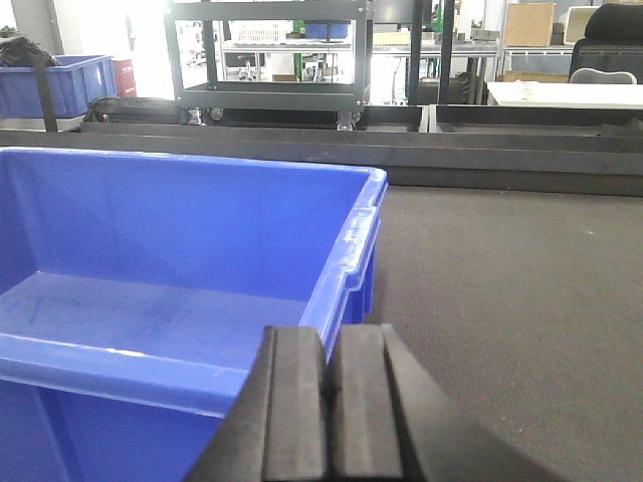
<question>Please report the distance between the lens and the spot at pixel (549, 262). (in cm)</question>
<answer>68.6 centimeters</answer>
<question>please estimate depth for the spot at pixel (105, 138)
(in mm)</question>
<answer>1142 millimeters</answer>
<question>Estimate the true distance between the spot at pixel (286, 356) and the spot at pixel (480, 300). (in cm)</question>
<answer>53.9 centimeters</answer>
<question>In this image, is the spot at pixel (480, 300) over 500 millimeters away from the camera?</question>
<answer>Yep</answer>
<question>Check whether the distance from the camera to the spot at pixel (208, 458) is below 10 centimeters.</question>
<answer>Yep</answer>
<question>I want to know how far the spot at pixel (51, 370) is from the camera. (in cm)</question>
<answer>24.1 centimeters</answer>
